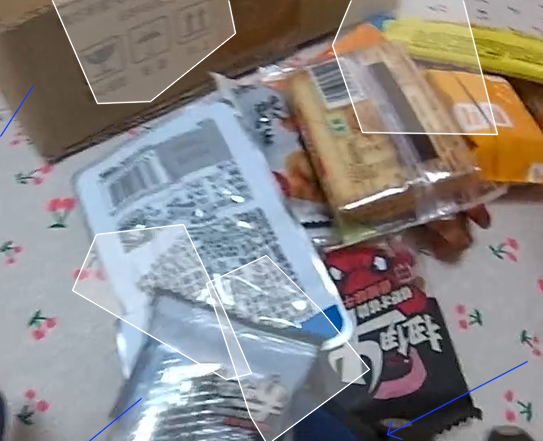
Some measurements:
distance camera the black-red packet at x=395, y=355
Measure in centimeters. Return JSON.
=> {"estimate_cm": 16}
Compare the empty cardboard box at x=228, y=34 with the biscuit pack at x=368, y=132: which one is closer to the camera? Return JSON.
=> {"estimate": "biscuit pack"}
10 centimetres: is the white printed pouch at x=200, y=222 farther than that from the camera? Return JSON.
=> {"estimate": true}
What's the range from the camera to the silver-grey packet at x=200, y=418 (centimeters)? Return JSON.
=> {"estimate_cm": 14}
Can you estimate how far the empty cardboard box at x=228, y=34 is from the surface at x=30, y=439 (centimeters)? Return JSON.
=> {"estimate_cm": 20}
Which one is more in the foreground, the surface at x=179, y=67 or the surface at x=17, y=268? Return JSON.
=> {"estimate": "surface at x=17, y=268"}
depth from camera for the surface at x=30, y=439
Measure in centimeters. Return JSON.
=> {"estimate_cm": 15}
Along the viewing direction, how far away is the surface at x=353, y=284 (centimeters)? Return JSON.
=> {"estimate_cm": 18}
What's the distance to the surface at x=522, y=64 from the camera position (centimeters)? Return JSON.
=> {"estimate_cm": 24}
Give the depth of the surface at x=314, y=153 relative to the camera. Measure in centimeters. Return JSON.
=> {"estimate_cm": 20}
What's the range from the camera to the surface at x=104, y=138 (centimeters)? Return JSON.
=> {"estimate_cm": 24}
